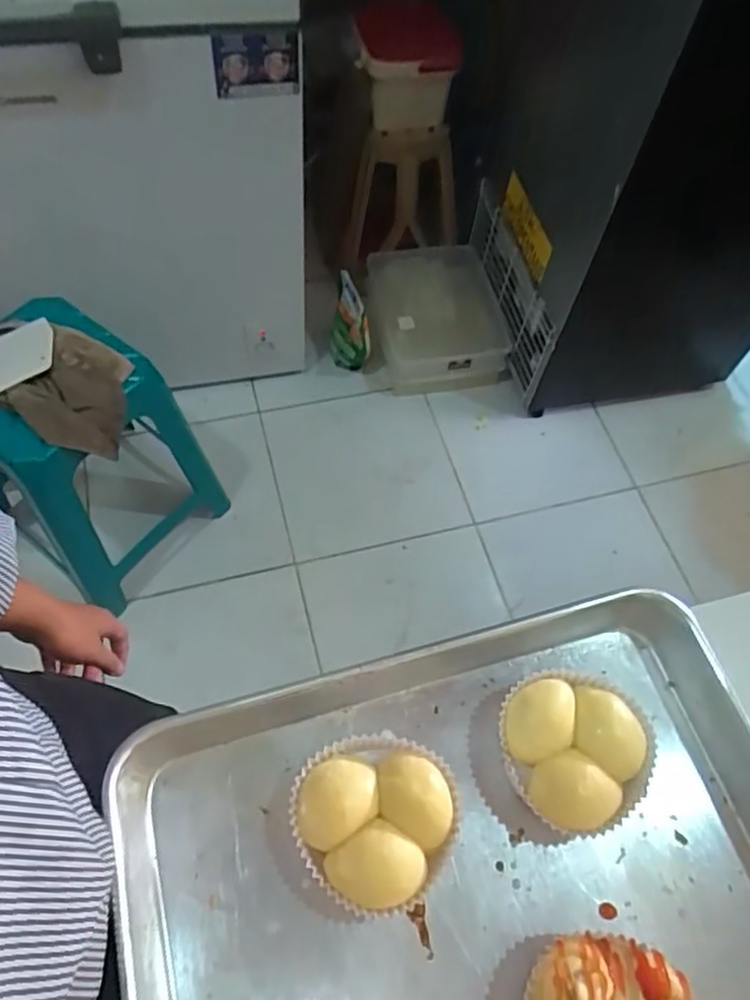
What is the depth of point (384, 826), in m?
0.41
